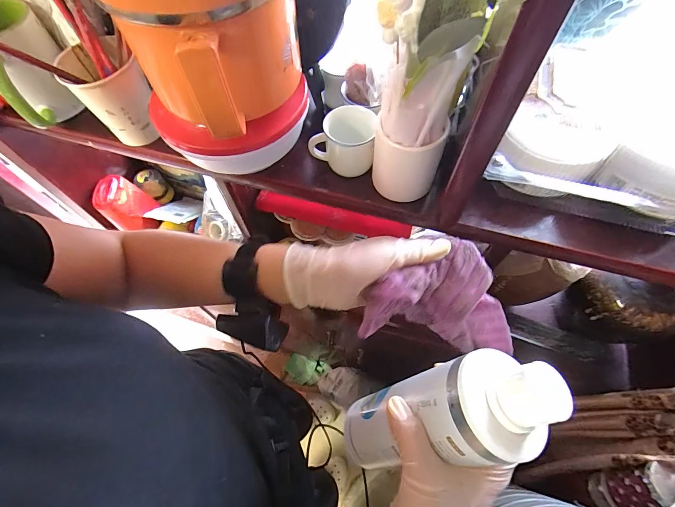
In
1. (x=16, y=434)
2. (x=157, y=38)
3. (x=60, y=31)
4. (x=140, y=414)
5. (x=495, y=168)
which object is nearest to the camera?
(x=16, y=434)

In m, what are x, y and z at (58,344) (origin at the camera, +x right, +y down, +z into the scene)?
(-0.145, 0.047, 0.172)

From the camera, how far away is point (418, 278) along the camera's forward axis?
0.288 meters

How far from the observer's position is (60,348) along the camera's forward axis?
0.563 ft

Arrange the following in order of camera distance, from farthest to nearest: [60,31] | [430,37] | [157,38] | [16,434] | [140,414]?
1. [60,31]
2. [157,38]
3. [140,414]
4. [430,37]
5. [16,434]

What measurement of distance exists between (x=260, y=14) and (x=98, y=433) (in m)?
0.266

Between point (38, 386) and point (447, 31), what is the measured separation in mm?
261

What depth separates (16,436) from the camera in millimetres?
138

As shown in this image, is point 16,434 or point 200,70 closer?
point 16,434

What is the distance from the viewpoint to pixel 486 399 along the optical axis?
7.47 inches

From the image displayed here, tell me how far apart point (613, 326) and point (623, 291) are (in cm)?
6.8

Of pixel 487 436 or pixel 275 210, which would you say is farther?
pixel 275 210

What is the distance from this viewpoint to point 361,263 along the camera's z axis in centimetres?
28.3

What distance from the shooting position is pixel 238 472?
0.272 meters

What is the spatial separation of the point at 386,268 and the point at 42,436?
229mm

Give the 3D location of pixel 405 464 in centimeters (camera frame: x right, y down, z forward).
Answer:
(4.2, 13.0, 20.4)

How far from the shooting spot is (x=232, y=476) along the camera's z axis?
25.9cm

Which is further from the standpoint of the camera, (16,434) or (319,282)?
(319,282)

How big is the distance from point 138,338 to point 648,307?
1.839ft

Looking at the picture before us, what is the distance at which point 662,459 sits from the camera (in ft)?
1.253

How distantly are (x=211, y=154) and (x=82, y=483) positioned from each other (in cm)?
23.9

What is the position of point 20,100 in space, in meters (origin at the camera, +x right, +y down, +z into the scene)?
(-0.331, -0.159, 0.347)

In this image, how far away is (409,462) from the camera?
0.203 m
